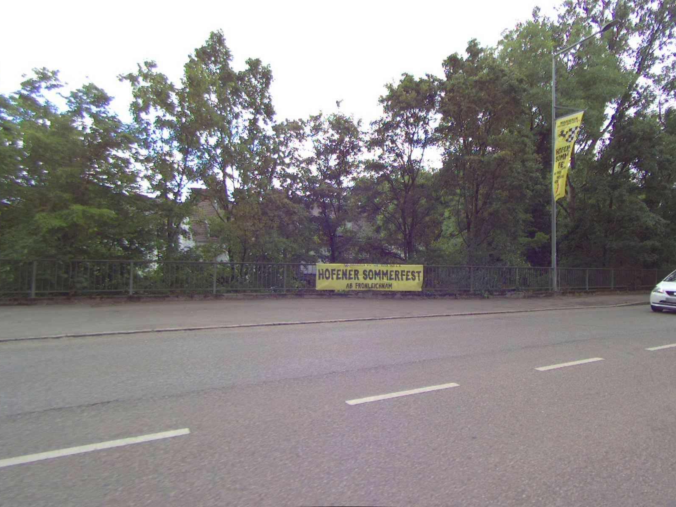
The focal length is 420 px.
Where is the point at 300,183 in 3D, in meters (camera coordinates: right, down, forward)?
(-1.66, -2.96, 18.54)

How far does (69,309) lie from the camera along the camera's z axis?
973 cm

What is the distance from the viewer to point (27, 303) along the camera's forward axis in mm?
10853

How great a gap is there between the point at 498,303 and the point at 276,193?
877 cm

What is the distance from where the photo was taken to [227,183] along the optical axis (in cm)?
1852

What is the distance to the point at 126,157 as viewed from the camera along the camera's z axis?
12990mm

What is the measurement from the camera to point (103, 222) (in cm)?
1268

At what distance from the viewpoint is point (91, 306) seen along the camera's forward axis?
411 inches

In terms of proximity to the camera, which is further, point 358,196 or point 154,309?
point 358,196

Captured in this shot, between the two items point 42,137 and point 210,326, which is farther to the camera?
point 42,137

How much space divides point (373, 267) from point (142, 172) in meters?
8.63

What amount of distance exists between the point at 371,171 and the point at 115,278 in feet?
38.5

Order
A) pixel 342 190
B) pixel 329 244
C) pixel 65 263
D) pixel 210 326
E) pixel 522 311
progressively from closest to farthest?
pixel 210 326
pixel 522 311
pixel 65 263
pixel 342 190
pixel 329 244

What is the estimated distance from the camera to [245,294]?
13.9m

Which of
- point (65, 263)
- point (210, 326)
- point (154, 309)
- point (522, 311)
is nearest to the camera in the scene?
point (210, 326)

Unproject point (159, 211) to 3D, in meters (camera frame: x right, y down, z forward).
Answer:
(-5.90, -1.32, 13.97)

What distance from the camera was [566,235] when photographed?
103ft

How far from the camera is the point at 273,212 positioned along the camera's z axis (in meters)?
15.4

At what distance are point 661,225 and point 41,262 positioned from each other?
29.2m

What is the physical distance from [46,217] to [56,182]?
4.65ft

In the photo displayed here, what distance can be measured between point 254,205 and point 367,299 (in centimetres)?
533

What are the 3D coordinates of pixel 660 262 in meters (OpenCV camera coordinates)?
(18.72, 0.50, 23.66)

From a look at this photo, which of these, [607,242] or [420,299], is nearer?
[420,299]
